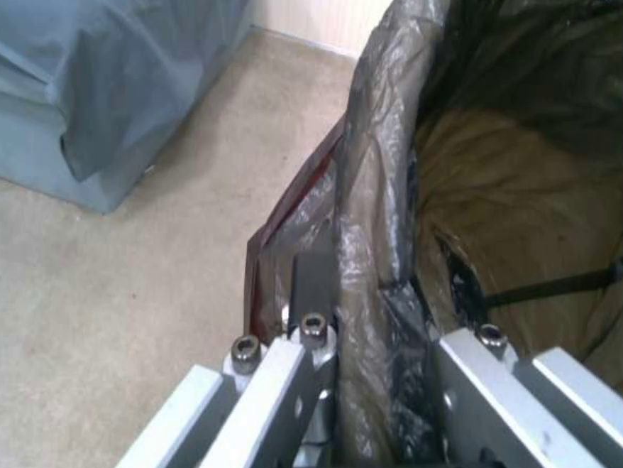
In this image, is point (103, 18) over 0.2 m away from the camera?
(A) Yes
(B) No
(A)

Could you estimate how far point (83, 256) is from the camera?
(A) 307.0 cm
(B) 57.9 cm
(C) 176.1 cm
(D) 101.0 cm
(B)

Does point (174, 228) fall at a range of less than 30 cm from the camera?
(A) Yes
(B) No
(B)

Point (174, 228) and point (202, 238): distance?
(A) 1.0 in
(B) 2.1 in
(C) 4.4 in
(B)

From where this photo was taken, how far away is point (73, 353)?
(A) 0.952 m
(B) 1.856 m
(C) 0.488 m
(C)

